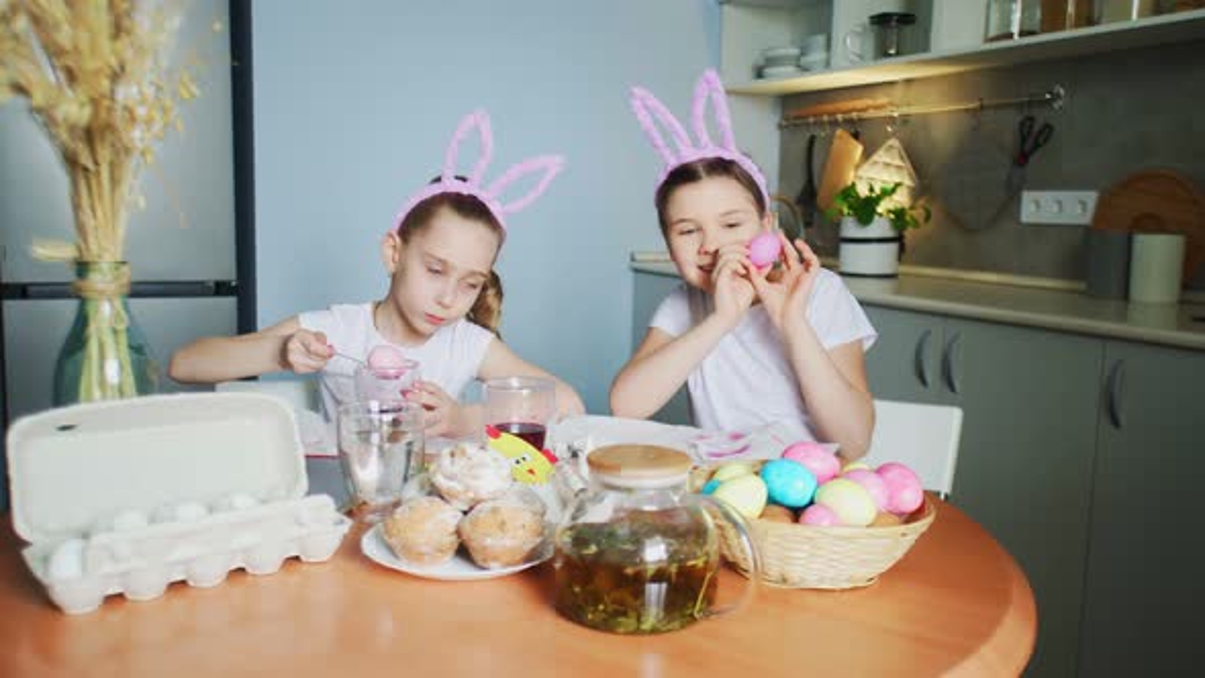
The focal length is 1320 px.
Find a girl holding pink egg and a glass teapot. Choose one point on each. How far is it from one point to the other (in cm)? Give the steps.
Girl holding pink egg: at (411, 305), depth ≈ 186.5 cm
Glass teapot: at (644, 546), depth ≈ 99.1 cm
Gap across the image ≈ 36.3 cm
Depth gap = 186.5 − 99.1 = 87.4 cm
Straight-line distance = √(gap across the image² + depth gap²) = √(36.3² + 87.4²) = 94.6 cm
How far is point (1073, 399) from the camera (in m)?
2.20
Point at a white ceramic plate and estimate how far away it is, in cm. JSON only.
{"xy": [431, 572], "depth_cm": 109.4}
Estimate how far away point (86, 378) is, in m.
1.17
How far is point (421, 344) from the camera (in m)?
2.00
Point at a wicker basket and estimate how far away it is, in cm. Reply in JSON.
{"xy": [826, 550], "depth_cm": 107.3}
